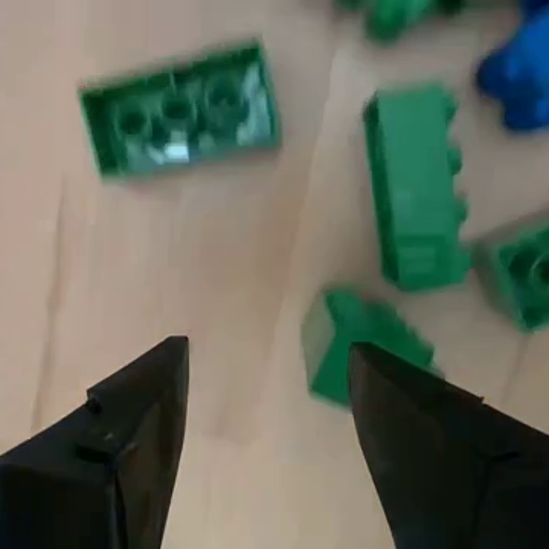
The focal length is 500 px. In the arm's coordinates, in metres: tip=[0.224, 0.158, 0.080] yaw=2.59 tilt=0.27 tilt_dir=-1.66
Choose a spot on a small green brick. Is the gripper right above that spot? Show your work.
Small green brick: pixel (334, 356)
Going straight down, the gripper lands at: (283, 303)
Error right in the image ≈ 0.015 m
Error up in the image ≈ -0.007 m
Image right, in the arm's axes = (cos(yaw), sin(yaw)) = (cos(2.59), sin(2.59)) = (-0.852, 0.524)
Image up, in the arm's axes = (-sin(yaw), cos(yaw)) = (-0.524, -0.852)
Move = error right · image right + error up · image up = 0.015 · (-0.852, 0.524) + (-0.007) · (-0.524, -0.852) = (-0.009, 0.014) m
Goal = tip + move = (0.224, 0.158) + (-0.009, 0.014) = (0.215, 0.172) m
Distance to move = √((-0.009)² + 0.014²) = 0.017 m
Lined up (within 0.02 m)? 0.017 < 0.02, so yes
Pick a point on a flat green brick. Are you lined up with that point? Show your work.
Flat green brick: pixel (180, 105)
Going straight down, the gripper lands at: (283, 303)
Error right in the image ≈ -0.036 m
Error up in the image ≈ 0.072 m
Image right, in the arm's axes = (cos(yaw), sin(yaw)) = (cos(2.59), sin(2.59)) = (-0.852, 0.524)
Image up, in the arm's axes = (-sin(yaw), cos(yaw)) = (-0.524, -0.852)
Move = error right · image right + error up · image up = -0.036 · (-0.852, 0.524) + 0.072 · (-0.524, -0.852) = (-0.007, -0.080) m
Goal = tip + move = (0.224, 0.158) + (-0.007, -0.080) = (0.217, 0.078) m
Distance to move = √((-0.007)² + (-0.080)²) = 0.080 m
Lined up (within 0.02 m)? 0.080 ≥ 0.02, so no
